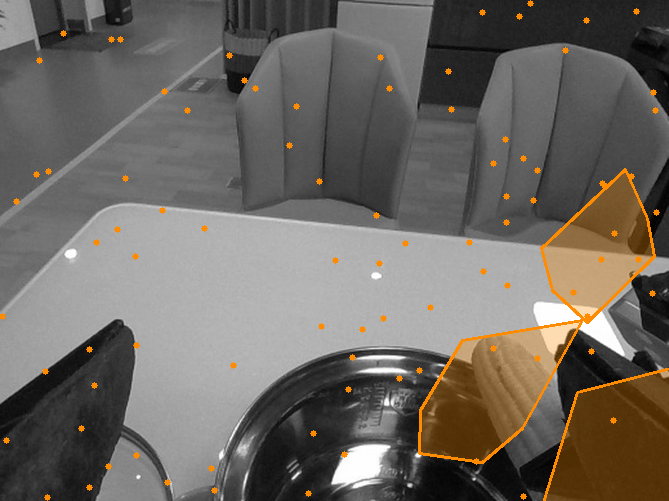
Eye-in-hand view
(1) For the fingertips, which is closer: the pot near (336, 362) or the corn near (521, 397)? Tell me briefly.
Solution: It's the corn.
